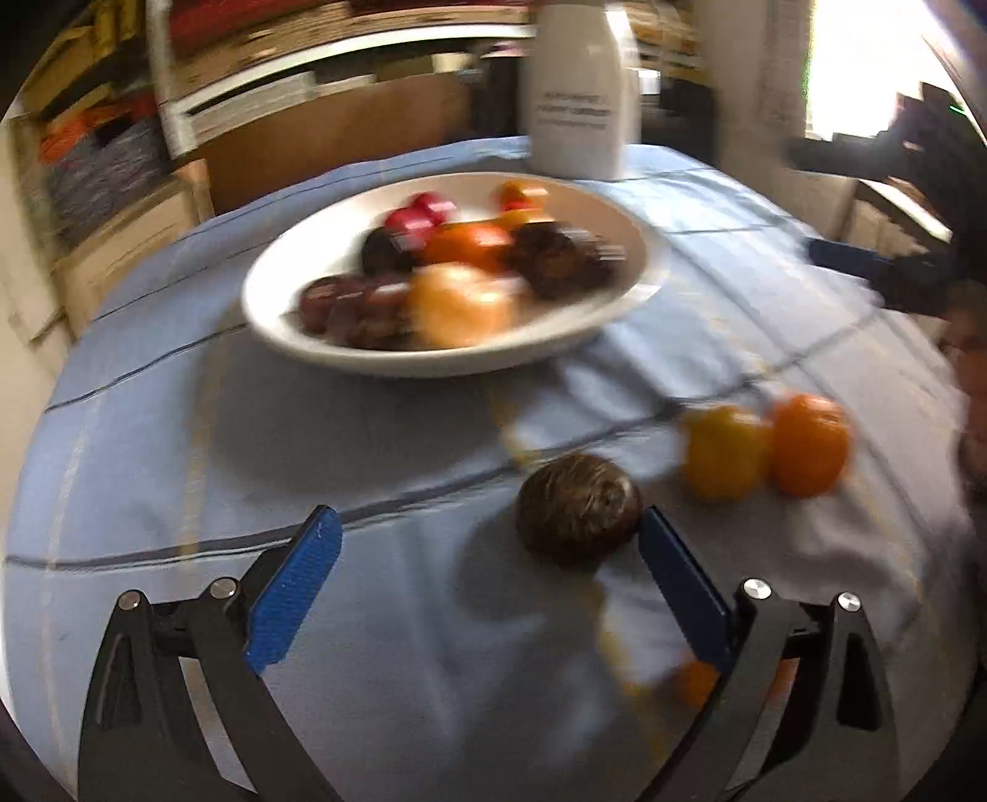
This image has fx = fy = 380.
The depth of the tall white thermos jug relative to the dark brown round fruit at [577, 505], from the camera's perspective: farther.
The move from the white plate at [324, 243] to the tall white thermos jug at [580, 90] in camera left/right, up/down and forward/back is 22.7 cm right, 22.1 cm up and 4.6 cm forward.
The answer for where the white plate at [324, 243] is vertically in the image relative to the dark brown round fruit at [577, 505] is up.
